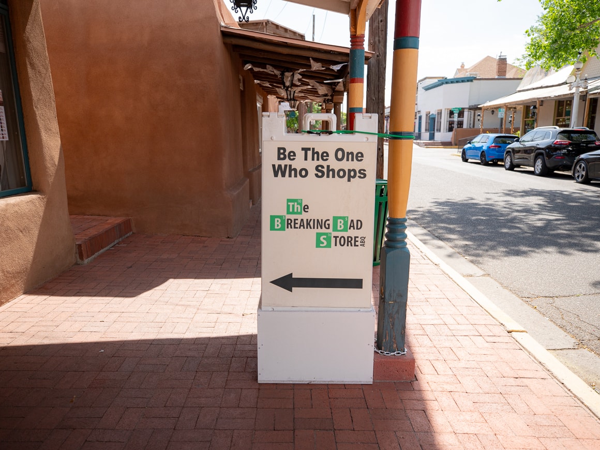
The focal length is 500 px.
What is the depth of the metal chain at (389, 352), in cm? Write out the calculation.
Edges: (373, 345), (407, 351)
True size: about 25.0 cm
Apparent size = sqrt((407 - 373)^2 + (351 - 345)^2) = 35 px
Depth = focal length * true size / apparent size = 500 * 25.0 / 35 = 357.1 cm
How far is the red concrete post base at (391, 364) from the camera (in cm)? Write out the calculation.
Edges: (373, 364), (415, 364)
True size: about 29.9 cm
Apparent size = 415 - 373 = 42 px
Depth = focal length * true size / apparent size = 500 * 29.9 / 42 = 356.0 cm
